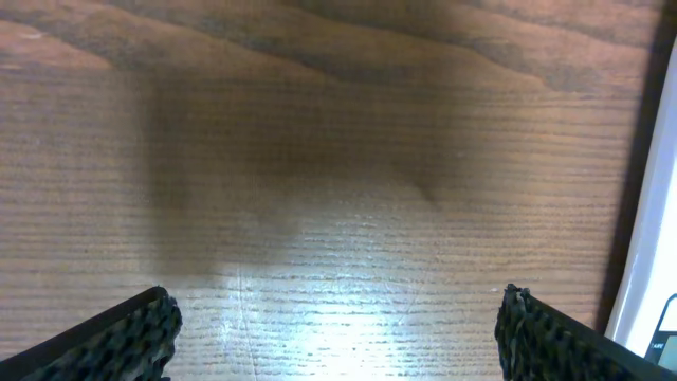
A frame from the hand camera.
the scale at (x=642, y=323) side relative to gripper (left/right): right
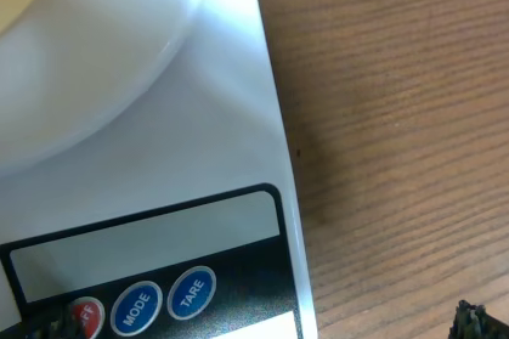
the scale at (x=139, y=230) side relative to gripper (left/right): left
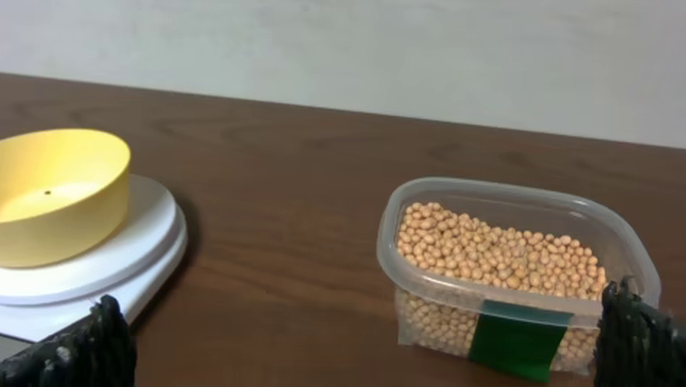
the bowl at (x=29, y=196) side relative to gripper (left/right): left
